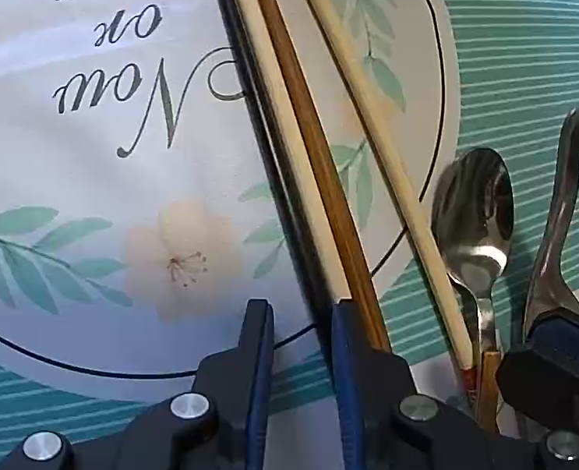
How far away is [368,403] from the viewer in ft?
0.290

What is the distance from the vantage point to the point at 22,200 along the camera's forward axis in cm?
12.8

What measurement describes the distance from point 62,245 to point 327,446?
101 millimetres

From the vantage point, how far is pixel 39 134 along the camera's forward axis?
5.14 inches

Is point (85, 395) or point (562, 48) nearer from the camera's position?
point (85, 395)

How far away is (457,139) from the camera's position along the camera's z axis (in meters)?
0.160

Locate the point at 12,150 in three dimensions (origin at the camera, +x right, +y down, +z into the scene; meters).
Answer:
(-0.085, -0.024, 0.128)

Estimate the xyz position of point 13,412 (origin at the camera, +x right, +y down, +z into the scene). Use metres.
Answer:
(-0.085, 0.057, 0.124)

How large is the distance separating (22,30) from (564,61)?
219 millimetres

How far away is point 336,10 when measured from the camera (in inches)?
6.10

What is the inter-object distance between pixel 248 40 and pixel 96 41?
0.050 meters

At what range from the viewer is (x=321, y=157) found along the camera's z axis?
142 mm

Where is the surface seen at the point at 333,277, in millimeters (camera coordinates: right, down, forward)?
(13, 13, 140)

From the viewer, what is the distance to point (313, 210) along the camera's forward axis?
0.465 feet

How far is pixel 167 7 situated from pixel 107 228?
0.242ft

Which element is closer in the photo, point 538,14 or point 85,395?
point 85,395

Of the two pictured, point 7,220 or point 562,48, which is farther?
point 562,48

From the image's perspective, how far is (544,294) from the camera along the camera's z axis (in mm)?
152

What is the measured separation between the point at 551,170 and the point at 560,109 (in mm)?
29

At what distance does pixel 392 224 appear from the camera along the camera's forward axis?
153 millimetres

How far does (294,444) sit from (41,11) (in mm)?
162
